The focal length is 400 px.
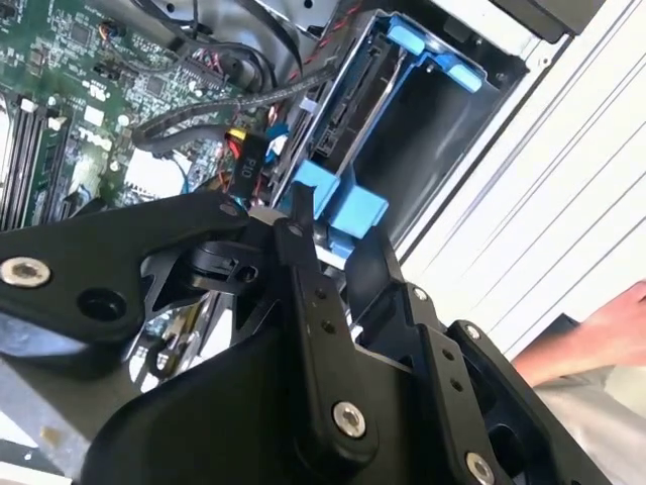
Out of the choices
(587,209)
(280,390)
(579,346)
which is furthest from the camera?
(579,346)

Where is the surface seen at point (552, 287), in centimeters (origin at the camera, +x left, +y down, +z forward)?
(-25.3, 5.1, 43.4)

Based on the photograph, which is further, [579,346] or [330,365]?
[579,346]

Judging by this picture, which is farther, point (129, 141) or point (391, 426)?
point (129, 141)

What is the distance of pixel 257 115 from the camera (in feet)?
1.033

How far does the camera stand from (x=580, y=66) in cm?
32.0

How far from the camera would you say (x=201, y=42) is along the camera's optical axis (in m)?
0.283

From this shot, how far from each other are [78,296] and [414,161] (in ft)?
0.696

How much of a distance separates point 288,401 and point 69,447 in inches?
1.34

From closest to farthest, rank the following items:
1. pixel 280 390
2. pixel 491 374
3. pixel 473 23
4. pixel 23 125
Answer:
pixel 280 390 → pixel 491 374 → pixel 473 23 → pixel 23 125

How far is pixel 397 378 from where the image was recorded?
0.090 m

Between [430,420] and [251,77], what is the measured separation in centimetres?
29.1

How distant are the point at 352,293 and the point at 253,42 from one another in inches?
9.31

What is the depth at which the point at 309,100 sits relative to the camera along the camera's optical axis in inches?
9.11

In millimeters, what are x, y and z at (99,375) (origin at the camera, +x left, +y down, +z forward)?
(37, 22, 65)

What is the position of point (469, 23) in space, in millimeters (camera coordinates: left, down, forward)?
(-58, -85, 156)

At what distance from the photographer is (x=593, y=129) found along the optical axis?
34.6 centimetres

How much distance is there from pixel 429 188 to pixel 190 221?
0.490ft

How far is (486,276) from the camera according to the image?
42.1 centimetres

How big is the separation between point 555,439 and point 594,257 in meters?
0.406

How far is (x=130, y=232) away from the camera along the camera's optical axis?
0.083m

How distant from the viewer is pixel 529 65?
0.164 m

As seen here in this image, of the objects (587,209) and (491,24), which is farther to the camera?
(587,209)
